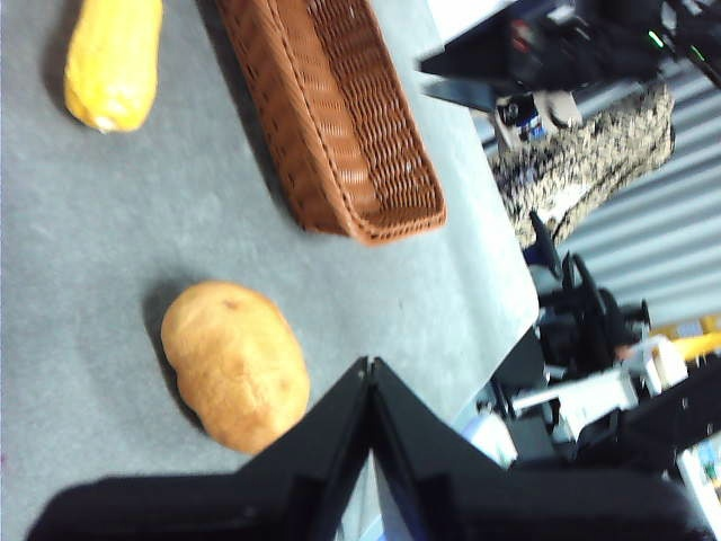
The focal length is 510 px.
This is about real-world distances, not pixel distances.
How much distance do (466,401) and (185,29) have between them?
16.62 inches

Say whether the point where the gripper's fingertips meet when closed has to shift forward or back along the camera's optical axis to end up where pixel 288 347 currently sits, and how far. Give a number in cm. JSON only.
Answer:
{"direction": "forward", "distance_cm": 12.9}

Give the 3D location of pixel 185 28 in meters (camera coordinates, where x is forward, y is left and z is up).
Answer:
(0.366, 0.131, 0.173)

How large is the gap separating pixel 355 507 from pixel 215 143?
26.3 centimetres

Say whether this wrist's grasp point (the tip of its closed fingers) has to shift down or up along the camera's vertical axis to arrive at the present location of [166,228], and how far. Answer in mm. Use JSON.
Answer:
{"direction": "up", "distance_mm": 51}

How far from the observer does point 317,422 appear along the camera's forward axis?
0.095 metres

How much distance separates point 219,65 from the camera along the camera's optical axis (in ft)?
1.254

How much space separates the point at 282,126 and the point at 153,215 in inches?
4.65

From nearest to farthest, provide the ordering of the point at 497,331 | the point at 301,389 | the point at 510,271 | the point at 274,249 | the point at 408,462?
the point at 408,462 → the point at 301,389 → the point at 274,249 → the point at 497,331 → the point at 510,271

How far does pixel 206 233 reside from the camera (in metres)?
0.316

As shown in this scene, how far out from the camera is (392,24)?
0.737 m

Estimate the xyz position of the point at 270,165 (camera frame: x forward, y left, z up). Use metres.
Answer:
(0.392, 0.075, 0.081)

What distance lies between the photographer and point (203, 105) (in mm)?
354

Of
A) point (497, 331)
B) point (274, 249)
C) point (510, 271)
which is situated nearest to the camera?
point (274, 249)

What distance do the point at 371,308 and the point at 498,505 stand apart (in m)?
0.388

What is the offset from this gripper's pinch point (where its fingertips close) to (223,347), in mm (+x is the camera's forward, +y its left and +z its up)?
(109, 68, -9)

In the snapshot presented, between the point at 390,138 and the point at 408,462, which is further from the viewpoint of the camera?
the point at 390,138

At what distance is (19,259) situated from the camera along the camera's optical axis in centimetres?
22.3

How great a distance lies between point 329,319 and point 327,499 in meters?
0.313

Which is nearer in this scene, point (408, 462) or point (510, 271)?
point (408, 462)

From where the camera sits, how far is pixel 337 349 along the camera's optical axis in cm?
38.2

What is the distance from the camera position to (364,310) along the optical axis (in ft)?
1.413

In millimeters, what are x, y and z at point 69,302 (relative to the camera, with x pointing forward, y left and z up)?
(234, 136, -14)

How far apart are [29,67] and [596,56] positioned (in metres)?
0.340

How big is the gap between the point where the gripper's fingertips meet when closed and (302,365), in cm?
14.4

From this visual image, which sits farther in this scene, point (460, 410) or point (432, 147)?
point (432, 147)

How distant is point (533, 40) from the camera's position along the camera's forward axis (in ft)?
1.155
